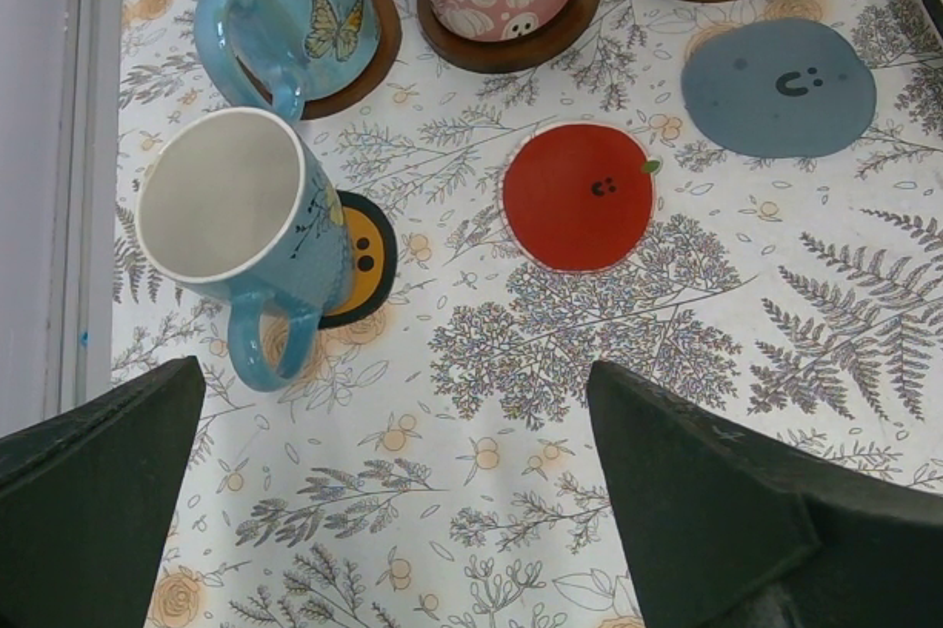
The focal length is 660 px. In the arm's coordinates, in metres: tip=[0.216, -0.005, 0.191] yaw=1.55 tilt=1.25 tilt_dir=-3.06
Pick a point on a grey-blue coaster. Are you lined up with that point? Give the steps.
Grey-blue coaster: at (780, 93)
Going straight down, the gripper lands at: (502, 463)
Offset right in the image ~ 0.152 m
Offset up in the image ~ 0.179 m
Image right, in the arm's axes = (cos(yaw), sin(yaw)) = (cos(1.55), sin(1.55)) = (0.021, 1.000)
Image up, in the arm's axes = (-sin(yaw), cos(yaw)) = (-1.000, 0.021)
Move = offset right * image right + offset up * image up = 0.152 * (0.021, 1.000) + 0.179 * (-1.000, 0.021) = (-0.176, 0.156) m
Target = tip + move = (0.216, -0.005) + (-0.176, 0.156) = (0.040, 0.151) m
Length of the move = sqrt((-0.176)**2 + 0.156**2) = 0.235 m
Lined up (within 0.02 m)? 0.235 >= 0.02, so no
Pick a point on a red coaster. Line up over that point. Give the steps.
Red coaster: at (577, 183)
Going straight down, the gripper lands at: (502, 463)
Offset right in the image ~ 0.048 m
Offset up in the image ~ 0.142 m
Image right, in the arm's axes = (cos(yaw), sin(yaw)) = (cos(1.55), sin(1.55)) = (0.021, 1.000)
Image up, in the arm's axes = (-sin(yaw), cos(yaw)) = (-1.000, 0.021)
Move = offset right * image right + offset up * image up = 0.048 * (0.021, 1.000) + 0.142 * (-1.000, 0.021) = (-0.141, 0.051) m
Target = tip + move = (0.216, -0.005) + (-0.141, 0.051) = (0.075, 0.046) m
Length of the move = sqrt((-0.141)**2 + 0.051**2) = 0.150 m
Lined up already (within 0.02 m)? 0.150 >= 0.02, so no
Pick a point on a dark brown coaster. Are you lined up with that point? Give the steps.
Dark brown coaster: at (486, 57)
Going straight down, the gripper lands at: (502, 463)
Offset right in the image ~ 0.004 m
Offset up in the image ~ 0.226 m
Image right, in the arm's axes = (cos(yaw), sin(yaw)) = (cos(1.55), sin(1.55)) = (0.021, 1.000)
Image up, in the arm's axes = (-sin(yaw), cos(yaw)) = (-1.000, 0.021)
Move = offset right * image right + offset up * image up = 0.004 * (0.021, 1.000) + 0.226 * (-1.000, 0.021) = (-0.226, 0.009) m
Target = tip + move = (0.216, -0.005) + (-0.226, 0.009) = (-0.010, 0.004) m
Length of the move = sqrt((-0.226)**2 + 0.009**2) = 0.226 m
Lined up (within 0.02 m)? 0.226 >= 0.02, so no
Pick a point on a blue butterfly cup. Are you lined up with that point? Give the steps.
Blue butterfly cup: at (286, 23)
Going straight down, the gripper lands at: (502, 463)
Offset right in the image ~ -0.088 m
Offset up in the image ~ 0.213 m
Image right, in the arm's axes = (cos(yaw), sin(yaw)) = (cos(1.55), sin(1.55)) = (0.021, 1.000)
Image up, in the arm's axes = (-sin(yaw), cos(yaw)) = (-1.000, 0.021)
Move = offset right * image right + offset up * image up = -0.088 * (0.021, 1.000) + 0.213 * (-1.000, 0.021) = (-0.215, -0.084) m
Target = tip + move = (0.216, -0.005) + (-0.215, -0.084) = (0.001, -0.089) m
Length of the move = sqrt((-0.215)**2 + (-0.084)**2) = 0.231 m
Lined up (within 0.02 m)? 0.231 >= 0.02, so no
